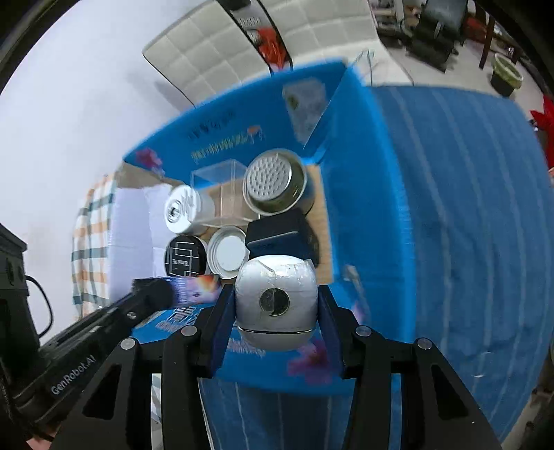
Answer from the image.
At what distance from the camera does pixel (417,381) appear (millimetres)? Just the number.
47
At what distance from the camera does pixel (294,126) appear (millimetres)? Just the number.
236
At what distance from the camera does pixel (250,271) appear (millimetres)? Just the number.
108
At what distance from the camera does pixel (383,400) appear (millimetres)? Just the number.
41
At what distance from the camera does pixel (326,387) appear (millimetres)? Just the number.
118
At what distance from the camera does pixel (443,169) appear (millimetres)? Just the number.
176
